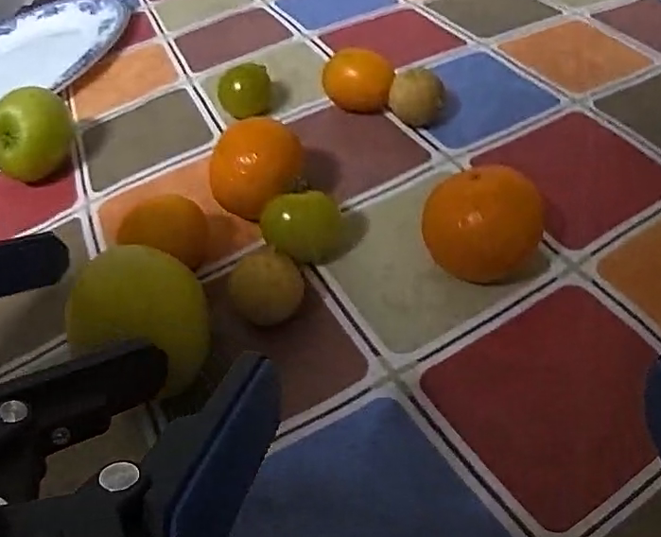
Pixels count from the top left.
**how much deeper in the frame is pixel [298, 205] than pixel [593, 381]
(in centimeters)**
3.6 centimetres

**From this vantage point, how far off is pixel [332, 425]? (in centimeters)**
17.4 centimetres

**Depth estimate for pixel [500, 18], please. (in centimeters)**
32.3 centimetres

